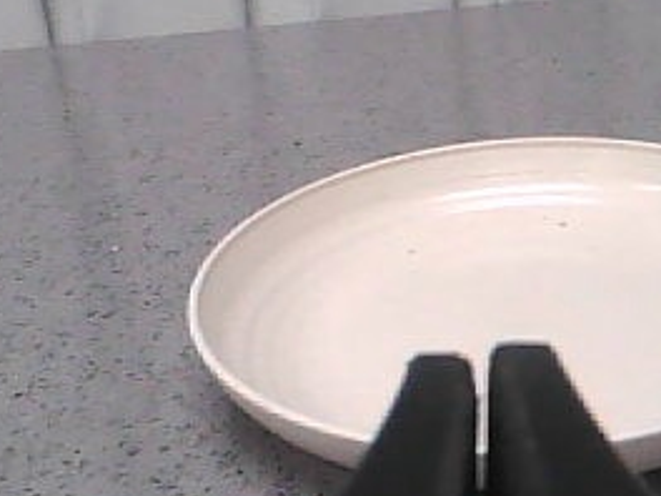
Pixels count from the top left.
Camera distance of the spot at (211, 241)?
Maybe 481 mm.

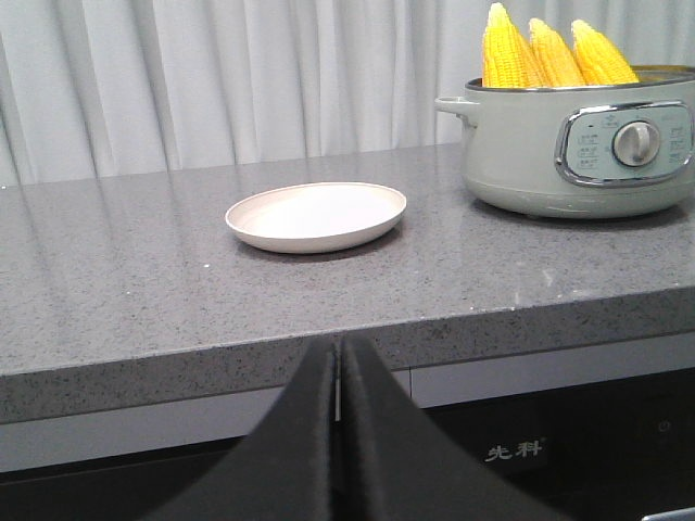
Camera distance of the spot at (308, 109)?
Maybe 975 mm.

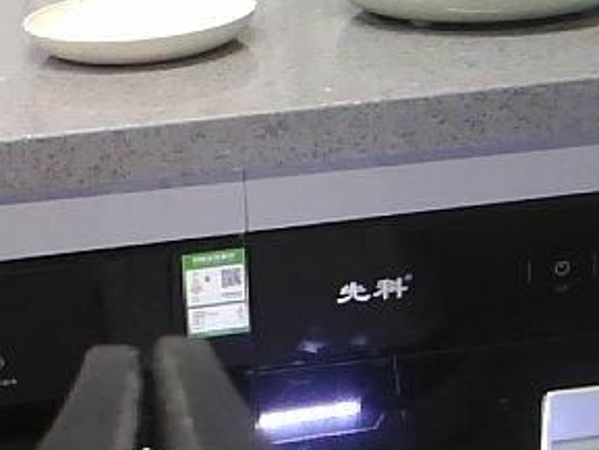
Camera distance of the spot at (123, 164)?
Maybe 659 mm.

